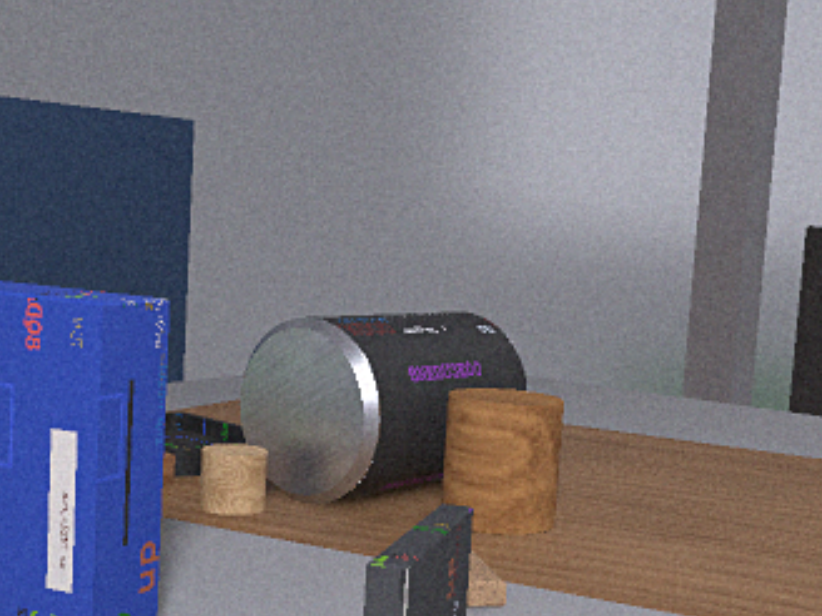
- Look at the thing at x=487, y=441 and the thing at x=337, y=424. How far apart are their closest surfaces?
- approximately 0.010 m
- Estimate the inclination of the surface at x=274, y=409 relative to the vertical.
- approximately 0°
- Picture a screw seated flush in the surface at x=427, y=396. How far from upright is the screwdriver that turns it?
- approximately 77°
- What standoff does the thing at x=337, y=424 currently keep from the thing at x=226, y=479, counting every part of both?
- approximately 0.011 m
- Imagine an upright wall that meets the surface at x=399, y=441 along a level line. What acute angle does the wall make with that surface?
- approximately 13°
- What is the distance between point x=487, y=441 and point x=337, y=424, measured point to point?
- approximately 0.060 m
